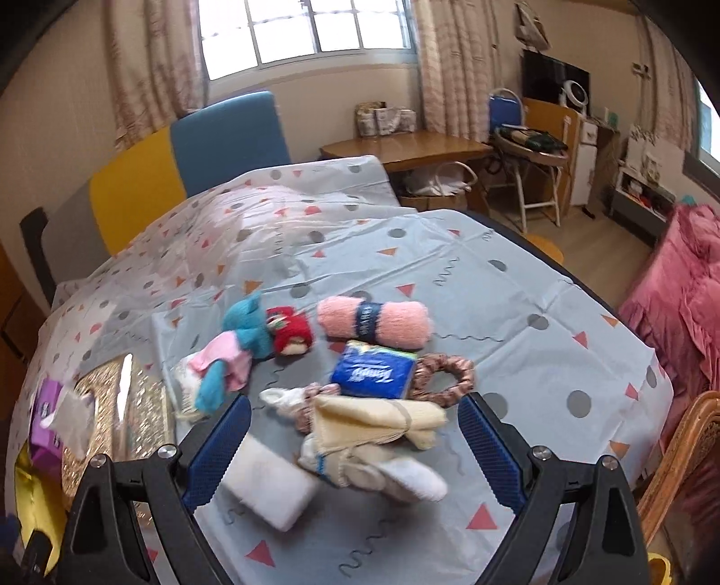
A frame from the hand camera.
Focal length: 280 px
If this photo were flipped vertically, which side of the red plush at 290,335 would the brown scrunchie at 445,375 appear on, left or right? right
Would a small pan to the right move the blue-pink plush at 234,341 closer to the edge of the picture? yes
To move the brown scrunchie at 445,375 onto the spot of the blue-pink plush at 234,341 by the shortest path, which way does it go in the image, right or left? left
